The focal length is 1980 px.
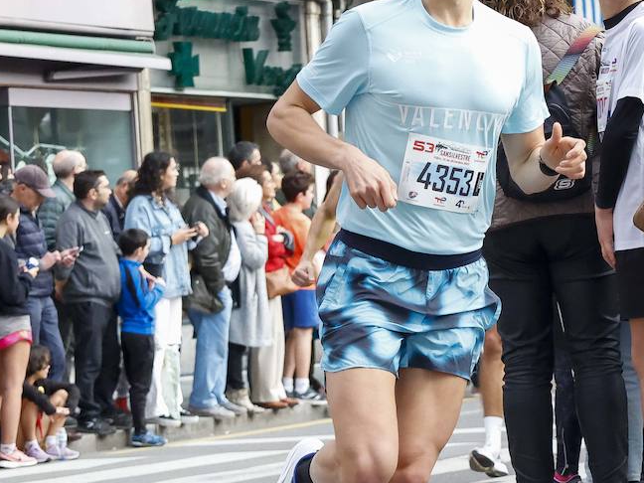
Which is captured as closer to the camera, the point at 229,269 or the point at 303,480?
the point at 303,480

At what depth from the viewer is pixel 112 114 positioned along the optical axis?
21.7m

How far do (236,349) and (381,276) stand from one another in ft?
36.5

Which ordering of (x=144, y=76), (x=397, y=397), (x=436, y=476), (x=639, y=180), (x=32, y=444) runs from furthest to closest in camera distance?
1. (x=144, y=76)
2. (x=32, y=444)
3. (x=436, y=476)
4. (x=639, y=180)
5. (x=397, y=397)

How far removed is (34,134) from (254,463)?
8493 millimetres

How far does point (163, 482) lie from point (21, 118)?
913 centimetres

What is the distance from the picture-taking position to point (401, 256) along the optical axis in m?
5.36

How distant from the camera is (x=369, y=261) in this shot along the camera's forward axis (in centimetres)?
538

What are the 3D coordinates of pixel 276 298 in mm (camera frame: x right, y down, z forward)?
(-375, 475, 16479)

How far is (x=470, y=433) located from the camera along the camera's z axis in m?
14.0

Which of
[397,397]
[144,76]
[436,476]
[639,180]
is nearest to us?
[397,397]

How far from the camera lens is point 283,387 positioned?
56.4 feet

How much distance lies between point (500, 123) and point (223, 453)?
328 inches

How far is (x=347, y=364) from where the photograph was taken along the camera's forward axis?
17.2 ft

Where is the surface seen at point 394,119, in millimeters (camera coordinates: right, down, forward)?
(197, -333, 5419)

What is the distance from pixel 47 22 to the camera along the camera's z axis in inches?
791

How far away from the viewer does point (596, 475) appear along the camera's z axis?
7.32 m

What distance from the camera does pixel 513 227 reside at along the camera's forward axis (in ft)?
24.2

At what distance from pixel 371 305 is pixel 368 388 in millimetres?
236

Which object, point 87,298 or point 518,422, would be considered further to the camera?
point 87,298

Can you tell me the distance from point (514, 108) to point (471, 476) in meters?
5.55

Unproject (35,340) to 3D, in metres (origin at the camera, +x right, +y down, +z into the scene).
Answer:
(-2.04, 0.70, 14.12)

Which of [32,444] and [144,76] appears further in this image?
[144,76]
